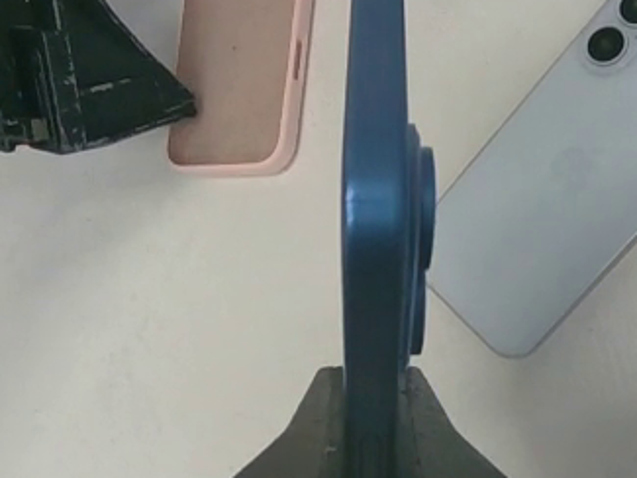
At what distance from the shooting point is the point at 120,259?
416mm

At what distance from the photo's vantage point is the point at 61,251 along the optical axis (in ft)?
1.448

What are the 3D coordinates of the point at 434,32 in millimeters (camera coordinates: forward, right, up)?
(338, 51, 90)

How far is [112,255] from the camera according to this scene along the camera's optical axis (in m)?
0.420

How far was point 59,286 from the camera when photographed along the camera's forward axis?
43.8cm

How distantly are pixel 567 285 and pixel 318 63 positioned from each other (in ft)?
0.530

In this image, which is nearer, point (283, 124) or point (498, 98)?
point (498, 98)

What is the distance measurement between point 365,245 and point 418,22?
278 mm

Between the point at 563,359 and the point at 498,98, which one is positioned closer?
the point at 563,359

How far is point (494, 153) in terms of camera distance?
1.009 feet

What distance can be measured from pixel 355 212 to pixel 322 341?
261 millimetres

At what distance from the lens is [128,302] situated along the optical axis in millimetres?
408

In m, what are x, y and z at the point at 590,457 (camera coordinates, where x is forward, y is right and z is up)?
(0.271, 0.101, -0.081)

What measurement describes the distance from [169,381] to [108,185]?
117mm

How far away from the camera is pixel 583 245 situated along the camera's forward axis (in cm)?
28.1

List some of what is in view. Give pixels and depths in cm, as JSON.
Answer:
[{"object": "dark blue phone", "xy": [377, 149], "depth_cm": 8.7}, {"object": "light blue phone", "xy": [612, 159], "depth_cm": 28.1}, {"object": "case", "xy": [251, 18], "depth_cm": 39.1}]

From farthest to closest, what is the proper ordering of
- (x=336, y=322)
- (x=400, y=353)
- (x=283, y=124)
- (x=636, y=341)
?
(x=283, y=124) > (x=336, y=322) > (x=636, y=341) > (x=400, y=353)

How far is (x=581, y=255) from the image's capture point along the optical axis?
281 millimetres
